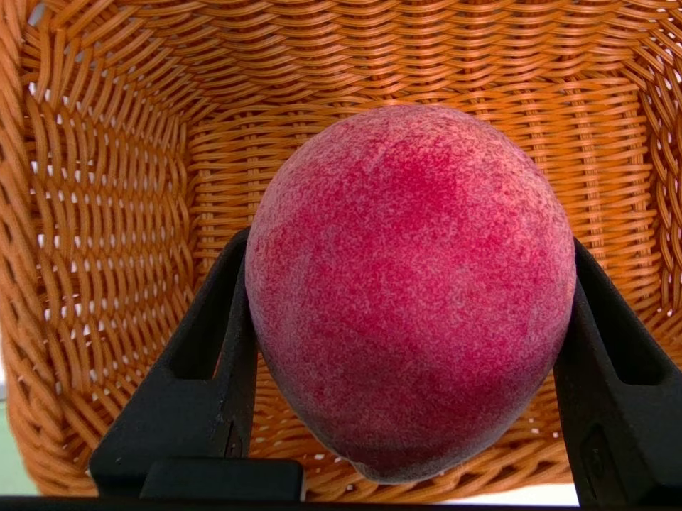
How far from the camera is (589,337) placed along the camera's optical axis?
0.278 feet

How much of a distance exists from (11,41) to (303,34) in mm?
101

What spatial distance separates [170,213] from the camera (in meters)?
0.22

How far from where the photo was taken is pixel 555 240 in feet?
0.28

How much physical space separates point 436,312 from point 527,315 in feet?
0.06

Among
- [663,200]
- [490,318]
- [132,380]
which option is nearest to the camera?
[490,318]

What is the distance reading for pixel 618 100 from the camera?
21.9 cm

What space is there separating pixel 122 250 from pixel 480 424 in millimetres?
161

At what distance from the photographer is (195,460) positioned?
6.3 centimetres

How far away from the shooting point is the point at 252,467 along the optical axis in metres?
0.06

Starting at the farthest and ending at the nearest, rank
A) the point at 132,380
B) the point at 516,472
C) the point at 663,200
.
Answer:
1. the point at 663,200
2. the point at 132,380
3. the point at 516,472

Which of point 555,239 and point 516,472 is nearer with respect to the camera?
point 555,239

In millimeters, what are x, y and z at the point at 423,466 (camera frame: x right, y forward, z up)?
(16, 86, -40)

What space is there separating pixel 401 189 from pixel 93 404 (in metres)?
0.14

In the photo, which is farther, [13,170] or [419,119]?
[13,170]

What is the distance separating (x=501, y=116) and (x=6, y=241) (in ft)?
0.68

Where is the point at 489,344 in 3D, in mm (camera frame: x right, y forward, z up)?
(25, 77, -15)

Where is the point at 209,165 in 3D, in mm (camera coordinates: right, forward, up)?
(-66, 234, 45)

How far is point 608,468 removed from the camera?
2.90 inches

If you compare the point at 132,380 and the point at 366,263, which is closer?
the point at 366,263

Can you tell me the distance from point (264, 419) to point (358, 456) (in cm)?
10.3

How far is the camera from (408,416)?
80 mm

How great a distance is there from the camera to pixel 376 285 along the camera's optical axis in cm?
7.6
